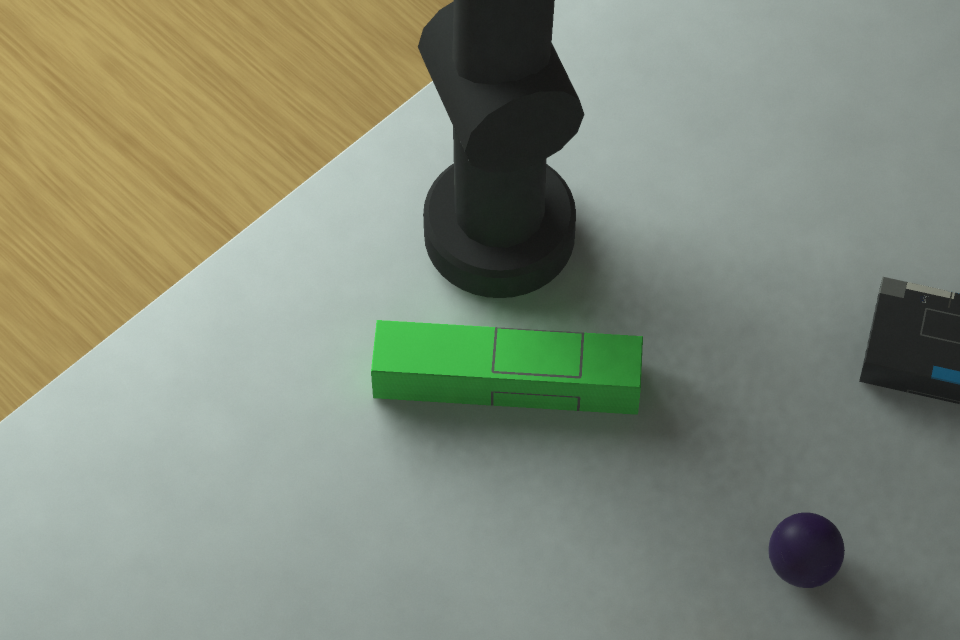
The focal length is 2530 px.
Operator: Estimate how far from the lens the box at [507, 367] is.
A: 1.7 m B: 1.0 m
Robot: A: 1.7 m
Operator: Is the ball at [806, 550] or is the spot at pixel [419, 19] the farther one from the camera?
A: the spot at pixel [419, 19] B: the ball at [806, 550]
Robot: A: the spot at pixel [419, 19]
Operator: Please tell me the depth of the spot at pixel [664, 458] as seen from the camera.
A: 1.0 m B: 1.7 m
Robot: B: 1.7 m
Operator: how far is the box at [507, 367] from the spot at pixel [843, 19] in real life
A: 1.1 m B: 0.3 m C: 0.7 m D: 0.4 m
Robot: D: 0.4 m
